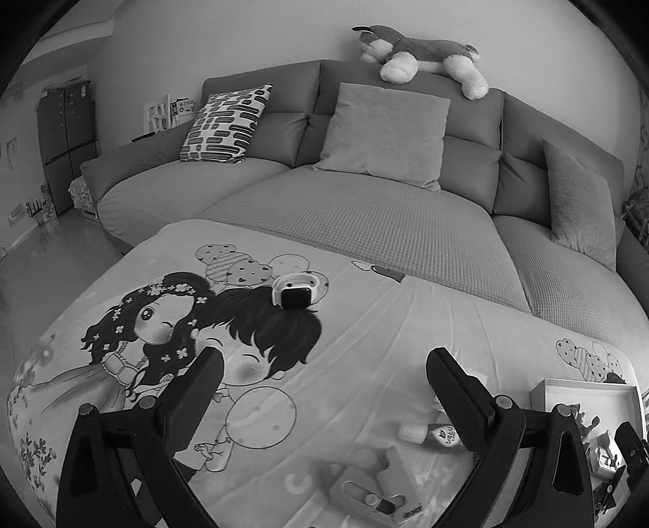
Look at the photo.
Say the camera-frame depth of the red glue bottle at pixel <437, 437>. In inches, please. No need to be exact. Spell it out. seven inches
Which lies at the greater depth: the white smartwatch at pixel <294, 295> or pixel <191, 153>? pixel <191, 153>
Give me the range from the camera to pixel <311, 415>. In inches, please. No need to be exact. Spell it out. eight inches
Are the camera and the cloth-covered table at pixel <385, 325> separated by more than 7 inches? yes
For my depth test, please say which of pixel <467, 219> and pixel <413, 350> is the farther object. pixel <467, 219>
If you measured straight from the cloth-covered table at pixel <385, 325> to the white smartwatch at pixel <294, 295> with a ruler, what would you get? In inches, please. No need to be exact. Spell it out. four inches
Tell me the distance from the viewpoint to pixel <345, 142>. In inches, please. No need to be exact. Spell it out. twenty-seven inches
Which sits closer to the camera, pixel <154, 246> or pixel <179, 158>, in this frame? pixel <154, 246>
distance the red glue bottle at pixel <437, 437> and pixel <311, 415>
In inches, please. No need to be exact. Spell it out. four inches
